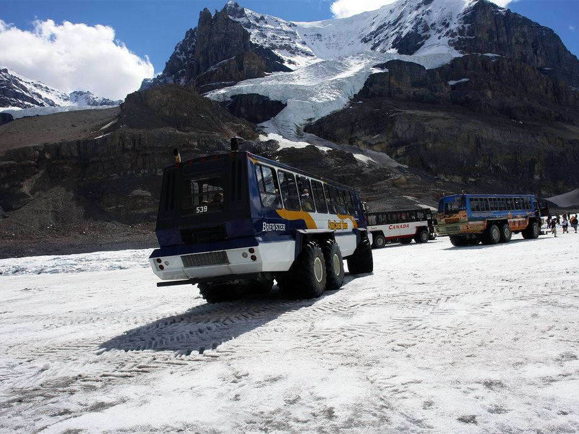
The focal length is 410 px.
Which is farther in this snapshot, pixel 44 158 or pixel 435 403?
pixel 44 158

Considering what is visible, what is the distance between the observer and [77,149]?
68.3 m

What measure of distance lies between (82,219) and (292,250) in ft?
187

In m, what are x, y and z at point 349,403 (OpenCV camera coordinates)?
(0.47, 1.44, 3.15)

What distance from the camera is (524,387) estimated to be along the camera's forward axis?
3169 mm

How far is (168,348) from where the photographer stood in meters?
5.14

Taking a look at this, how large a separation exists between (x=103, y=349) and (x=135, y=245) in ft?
140

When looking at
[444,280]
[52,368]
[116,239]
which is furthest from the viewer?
[116,239]

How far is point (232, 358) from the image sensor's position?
452cm

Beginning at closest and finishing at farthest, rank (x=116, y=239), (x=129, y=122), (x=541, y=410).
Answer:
(x=541, y=410) < (x=116, y=239) < (x=129, y=122)

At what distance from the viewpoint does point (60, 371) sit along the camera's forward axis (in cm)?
451

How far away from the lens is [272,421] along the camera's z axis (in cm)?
294

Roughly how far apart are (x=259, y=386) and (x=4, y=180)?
238 feet

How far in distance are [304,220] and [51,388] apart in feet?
18.3

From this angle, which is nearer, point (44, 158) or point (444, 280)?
point (444, 280)

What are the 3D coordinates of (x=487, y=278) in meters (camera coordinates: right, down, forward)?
(4.44, 1.37, 9.03)

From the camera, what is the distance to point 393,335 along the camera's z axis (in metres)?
4.84

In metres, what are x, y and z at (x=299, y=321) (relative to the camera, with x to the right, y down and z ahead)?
(0.15, 1.55, 6.07)

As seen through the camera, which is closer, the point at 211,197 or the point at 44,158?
the point at 211,197

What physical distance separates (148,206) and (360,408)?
61.8 meters

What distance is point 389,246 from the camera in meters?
33.4

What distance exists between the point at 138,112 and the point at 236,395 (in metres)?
82.0

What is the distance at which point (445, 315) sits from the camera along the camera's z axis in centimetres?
561
